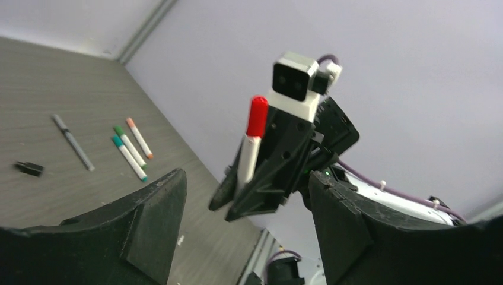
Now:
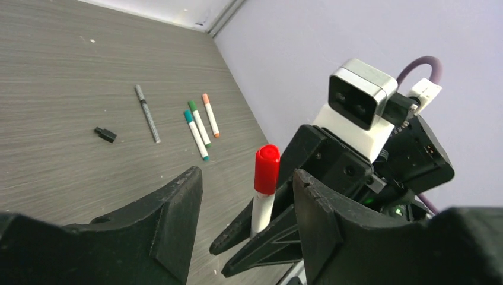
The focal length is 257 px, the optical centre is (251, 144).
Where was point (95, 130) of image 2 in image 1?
[16, 166]
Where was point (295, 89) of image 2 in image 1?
[215, 104]
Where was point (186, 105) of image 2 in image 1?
[112, 131]
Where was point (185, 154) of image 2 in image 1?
[123, 178]
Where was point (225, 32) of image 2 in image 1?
[135, 59]
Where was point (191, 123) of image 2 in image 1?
[122, 147]
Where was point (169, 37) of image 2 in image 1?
[78, 65]
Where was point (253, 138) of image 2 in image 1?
[184, 155]
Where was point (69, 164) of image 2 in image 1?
out of view
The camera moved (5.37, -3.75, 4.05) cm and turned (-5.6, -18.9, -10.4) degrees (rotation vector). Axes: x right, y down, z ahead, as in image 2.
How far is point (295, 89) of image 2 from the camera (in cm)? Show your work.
Match in image 1: (215, 104)
Lens distortion: small
Corrected for the turn = (215, 104) rotated by (5.6, 18.9, 10.4) degrees = (311, 79)
Disparity in x = 311 - 295 = 16 px
Pixels from centre = 311 - 251 = 60 px
Depth = (focal length × move right - pixels from centre × move ahead) / disparity = (257 × 5.37 - 60 × 4.05) / 16 = (1380.09 - 243) / 16 = 1137.09 / 16 = 71.1 cm
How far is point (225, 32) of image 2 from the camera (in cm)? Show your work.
Match in image 1: (135, 59)
Lens distortion: small
Corrected for the turn = (135, 59) rotated by (5.6, 18.9, 10.4) degrees = (242, 26)
Disparity in x = 242 - 225 = 17 px
Pixels from centre = 242 - 251 = -9 px
Depth = (focal length × move right - pixels from centre × move ahead) / disparity = (257 × 5.37 - (-9) × 4.05) / 17 = (1380.09 - (-36.45)) / 17 = 1416.54 / 17 = 83.3 cm
